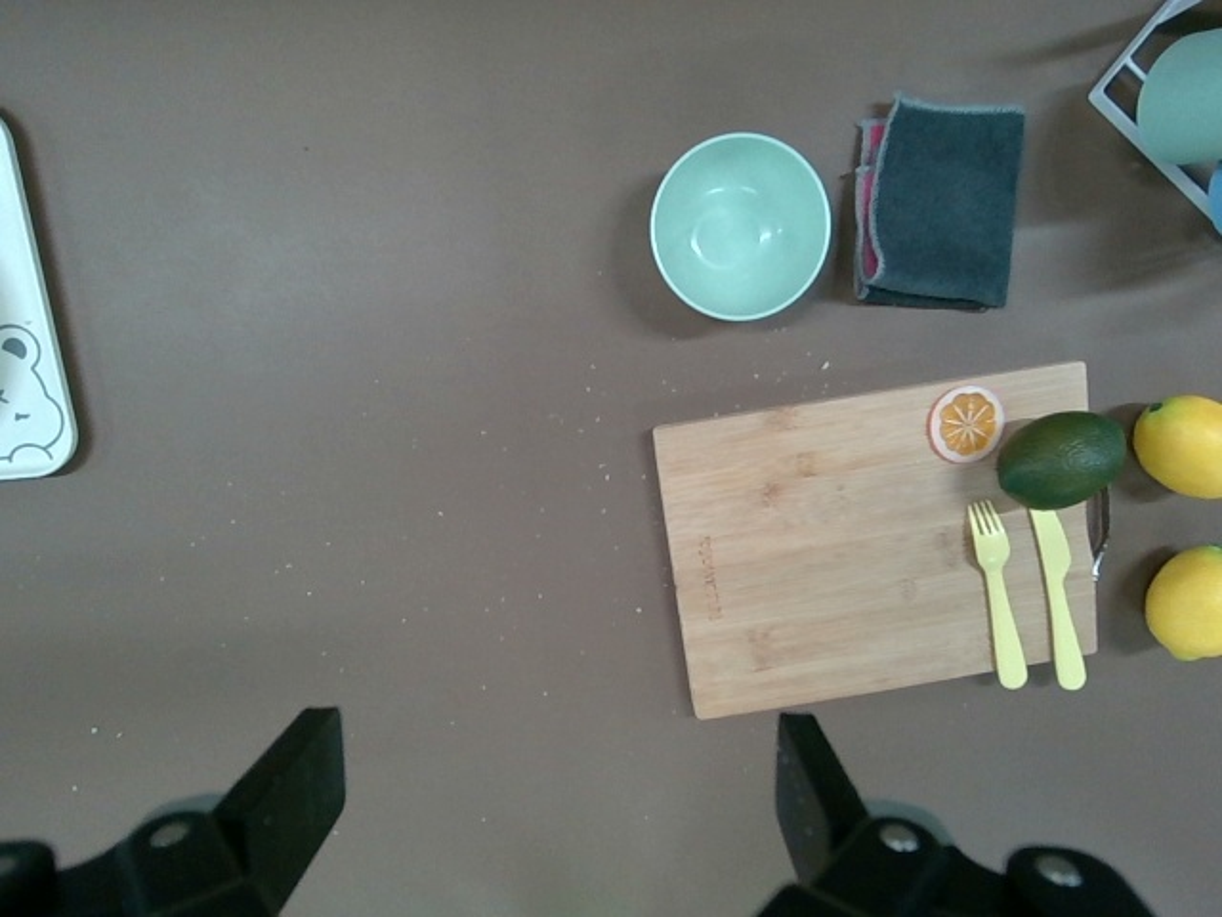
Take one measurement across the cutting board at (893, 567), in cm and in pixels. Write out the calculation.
Real size ~ 23.6 cm
Opposite edges: (866, 393), (912, 684)
Size in the image = sqrt((912 - 866)**2 + (684 - 393)**2) = 295 px
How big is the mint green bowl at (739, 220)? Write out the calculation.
Real size ~ 12.0 cm
Opposite edges: (740, 134), (740, 319)
Size in the image = 319 - 134 = 185 px
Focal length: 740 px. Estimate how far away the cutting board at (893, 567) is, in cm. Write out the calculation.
Distance = focal length * real size / size in the image = 740 * 23.6 / 295 = 59.2 cm
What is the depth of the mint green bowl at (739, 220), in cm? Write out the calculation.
Distance = focal length * real size / size in the image = 740 * 12.0 / 185 = 48.0 cm
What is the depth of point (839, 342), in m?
0.552
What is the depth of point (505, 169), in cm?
52.7
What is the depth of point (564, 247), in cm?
53.7
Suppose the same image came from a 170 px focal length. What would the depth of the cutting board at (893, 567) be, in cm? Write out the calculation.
Distance = focal length * real size / size in the image = 170 * 23.6 / 295 = 13.6 cm
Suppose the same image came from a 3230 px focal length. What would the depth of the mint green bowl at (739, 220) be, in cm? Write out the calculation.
Distance = focal length * real size / size in the image = 3230 * 12.0 / 185 = 209.5 cm
